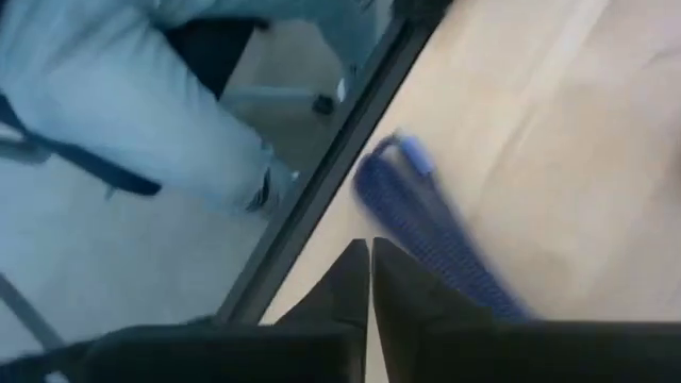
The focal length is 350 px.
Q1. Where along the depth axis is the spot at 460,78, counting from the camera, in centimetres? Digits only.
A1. 14.9

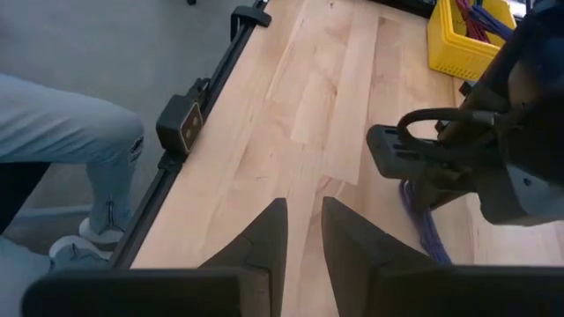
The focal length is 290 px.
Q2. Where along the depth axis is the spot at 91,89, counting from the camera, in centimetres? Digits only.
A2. 138.8

